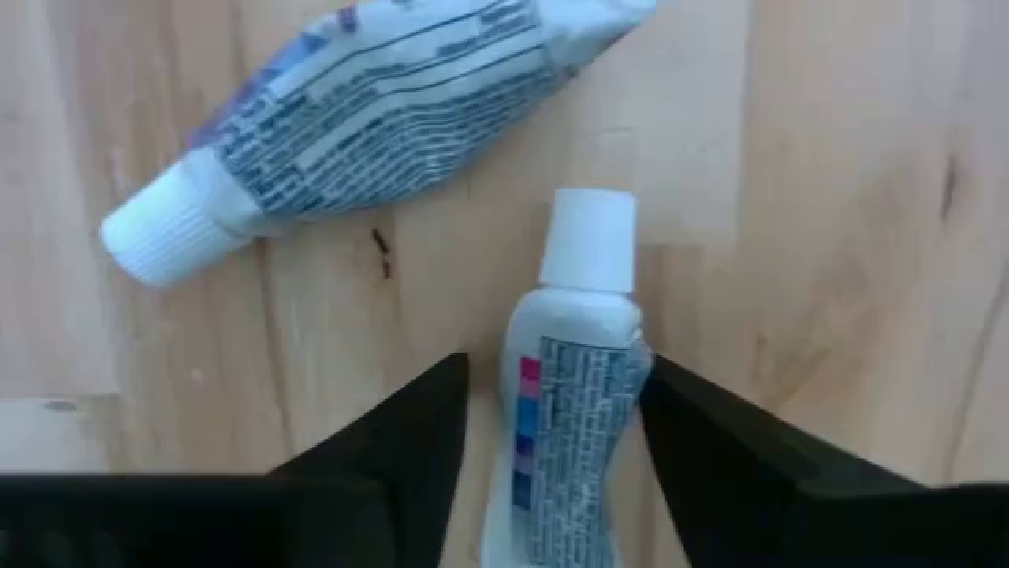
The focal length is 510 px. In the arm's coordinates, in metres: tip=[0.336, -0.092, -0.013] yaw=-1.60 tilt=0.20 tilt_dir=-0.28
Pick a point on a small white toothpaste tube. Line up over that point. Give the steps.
Small white toothpaste tube: pixel (404, 79)
Where the gripper would land: (555, 373)
Gap right in the picture ≈ -0.028 m
Gap up in the picture ≈ 0.055 m
Picture right, in the arm's axes = (cos(yaw), sin(yaw)) = (cos(-1.60), sin(-1.60)) = (-0.029, -1.000)
Picture up, in the arm's axes = (-sin(yaw), cos(yaw)) = (1.000, -0.029)
Move = gap right × picture right + gap up × picture up = -0.028 × (-0.029, -1.000) + 0.055 × (1.000, -0.029) = (0.056, 0.026) m
Goal = tip + move = (0.336, -0.092) + (0.056, 0.026) = (0.392, -0.066) m
Length of the move = √(0.056² + 0.026²) = 0.062 m
Lined up to begin with (within 0.02 m)? 0.062 ≥ 0.02, so no
